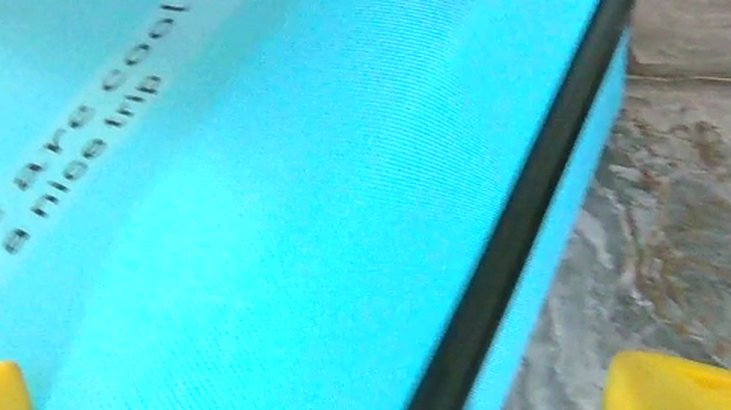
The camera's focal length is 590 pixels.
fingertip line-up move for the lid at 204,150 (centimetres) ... 2.2 left, 2.3 up
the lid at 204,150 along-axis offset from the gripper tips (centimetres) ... 4.1
